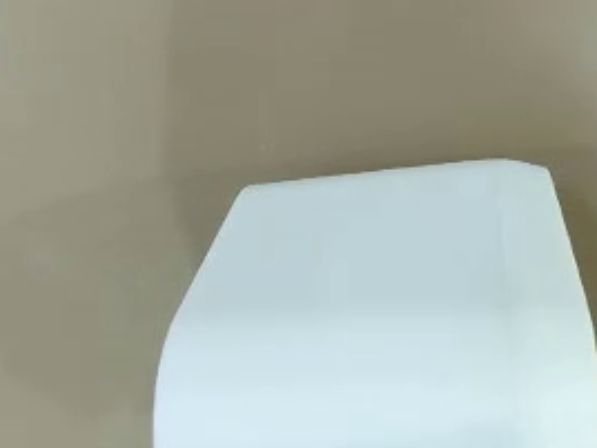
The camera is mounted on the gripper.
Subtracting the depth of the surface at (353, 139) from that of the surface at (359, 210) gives -3.5 cm.
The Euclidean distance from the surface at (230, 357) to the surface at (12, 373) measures 10.9 cm.
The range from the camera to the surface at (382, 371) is 7.9 cm.
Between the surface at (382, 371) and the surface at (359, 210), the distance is 2.8 cm.
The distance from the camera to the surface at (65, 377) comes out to 17.1 cm.
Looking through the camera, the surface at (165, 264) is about 15.4 cm away.
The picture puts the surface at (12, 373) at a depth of 17.3 cm.
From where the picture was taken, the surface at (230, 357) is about 8.3 cm away.
